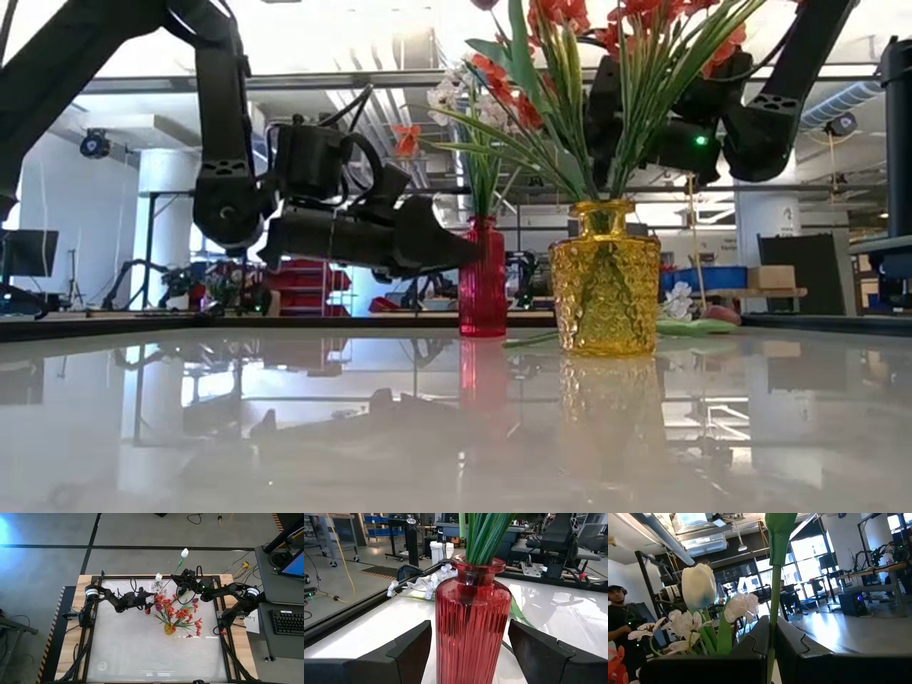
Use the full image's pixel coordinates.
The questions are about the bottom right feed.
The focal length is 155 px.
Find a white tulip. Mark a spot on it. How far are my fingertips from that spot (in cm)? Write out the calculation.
Where the fingertips would meet: at (774, 623), depth ~ 10.9 cm
White tulip: at (699, 584), depth ~ 15.6 cm
Forward = object depth - fingertip depth = 15.6 - 10.9 = 4.7 cm
Right of the fingertips ~ -7.2 cm
Down from the fingertips ~ -3.2 cm
Distance = sqrt(forward**2 + right**2 + down**2) = sqrt(4.7**2 + (-7.2)**2 + (-3.2)**2) = 9.2 cm
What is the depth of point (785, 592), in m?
4.576
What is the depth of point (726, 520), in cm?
337.9
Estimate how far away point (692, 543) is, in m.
3.765
